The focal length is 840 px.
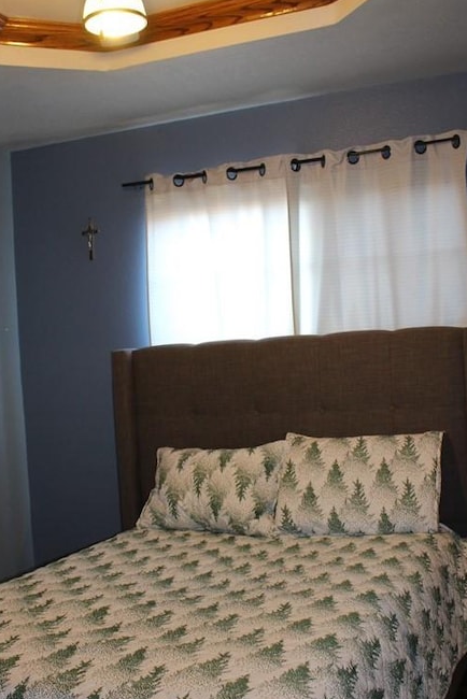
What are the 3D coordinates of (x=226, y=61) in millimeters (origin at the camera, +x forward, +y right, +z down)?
(3315, -27, -1125)

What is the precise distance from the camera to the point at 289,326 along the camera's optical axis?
3.77 metres

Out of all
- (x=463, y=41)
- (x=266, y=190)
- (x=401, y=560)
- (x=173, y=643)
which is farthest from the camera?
(x=266, y=190)

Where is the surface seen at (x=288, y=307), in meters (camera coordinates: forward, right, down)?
(3.78, 0.25, -0.19)

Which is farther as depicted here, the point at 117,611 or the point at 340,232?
the point at 340,232

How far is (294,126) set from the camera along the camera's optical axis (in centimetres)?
385

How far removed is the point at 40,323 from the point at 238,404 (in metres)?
1.35

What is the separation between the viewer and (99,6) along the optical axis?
2262mm

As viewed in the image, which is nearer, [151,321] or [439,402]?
[439,402]

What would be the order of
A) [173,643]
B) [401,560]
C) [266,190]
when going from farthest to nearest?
[266,190] → [401,560] → [173,643]

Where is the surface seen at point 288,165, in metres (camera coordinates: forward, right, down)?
(3.79, 0.25, -0.83)

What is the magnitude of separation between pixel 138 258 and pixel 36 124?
0.79m

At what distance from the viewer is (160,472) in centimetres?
343

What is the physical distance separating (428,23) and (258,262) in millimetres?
1261

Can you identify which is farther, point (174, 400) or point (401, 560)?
point (174, 400)

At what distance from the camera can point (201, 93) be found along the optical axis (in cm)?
369

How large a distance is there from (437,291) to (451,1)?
115cm

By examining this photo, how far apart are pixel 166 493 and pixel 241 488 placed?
33 cm

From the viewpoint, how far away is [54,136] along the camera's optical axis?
168 inches

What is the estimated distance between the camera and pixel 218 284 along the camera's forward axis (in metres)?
3.88

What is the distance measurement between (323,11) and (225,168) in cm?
104

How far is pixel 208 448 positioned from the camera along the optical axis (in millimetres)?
3636

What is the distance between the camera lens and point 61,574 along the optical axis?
2686 mm
